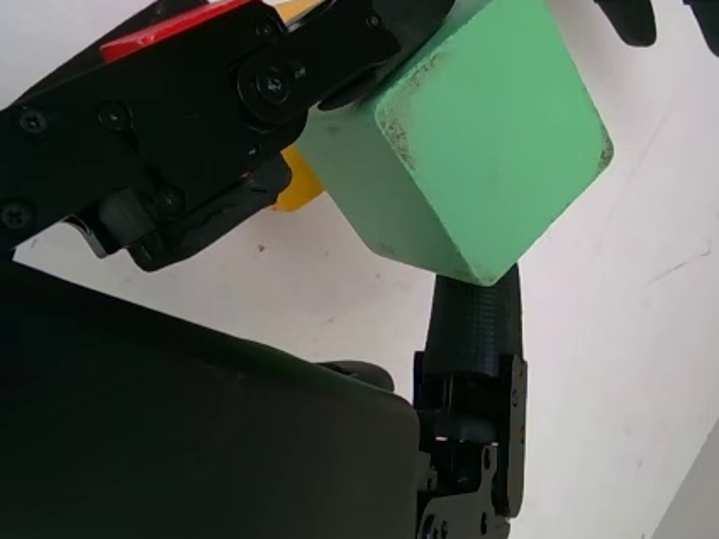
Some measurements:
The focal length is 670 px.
farther one between the point at [704, 78] and the point at [321, 333] = the point at [704, 78]
farther one between the point at [685, 102] and the point at [144, 277] = the point at [685, 102]
farther one between the point at [14, 65] and the point at [131, 299] = the point at [131, 299]
distance from camera to the point at [50, 255] = 250 mm
the point at [131, 299] ↔ the point at [50, 255] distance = 37 mm
the point at [144, 277] / the point at [704, 78] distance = 478 mm
